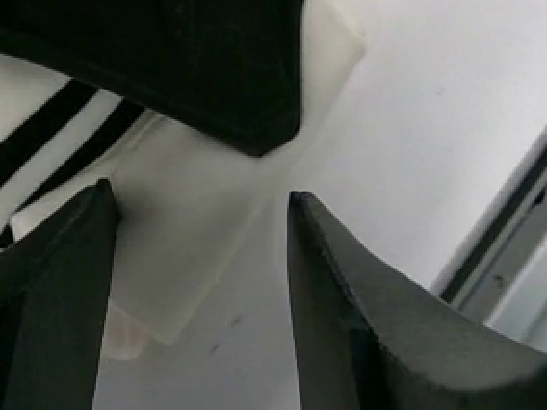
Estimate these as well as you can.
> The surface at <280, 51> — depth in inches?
approximately 5.6 inches
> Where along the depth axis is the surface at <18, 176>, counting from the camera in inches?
approximately 6.2 inches
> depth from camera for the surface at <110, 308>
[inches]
approximately 6.6 inches
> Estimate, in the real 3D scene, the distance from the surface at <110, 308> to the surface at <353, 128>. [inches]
approximately 2.8 inches
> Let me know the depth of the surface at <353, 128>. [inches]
approximately 7.3 inches
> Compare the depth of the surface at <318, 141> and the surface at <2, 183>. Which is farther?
the surface at <318, 141>
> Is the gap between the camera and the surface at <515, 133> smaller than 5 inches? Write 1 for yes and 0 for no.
0
